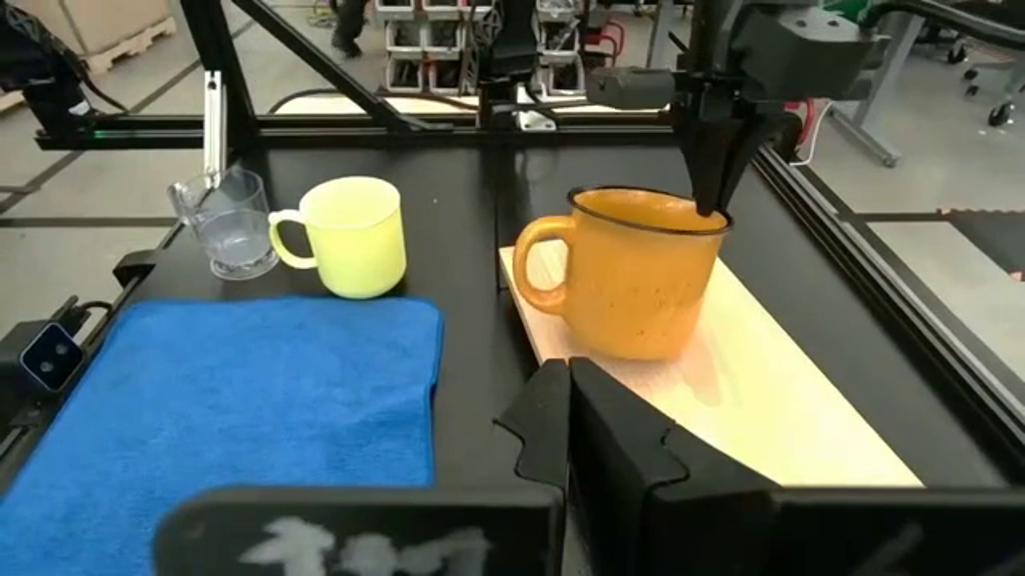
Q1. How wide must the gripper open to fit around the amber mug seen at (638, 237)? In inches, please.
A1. 5.3

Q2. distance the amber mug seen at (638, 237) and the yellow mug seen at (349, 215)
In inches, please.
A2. 10.7

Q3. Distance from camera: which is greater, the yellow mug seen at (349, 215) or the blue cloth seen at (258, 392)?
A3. yellow mug

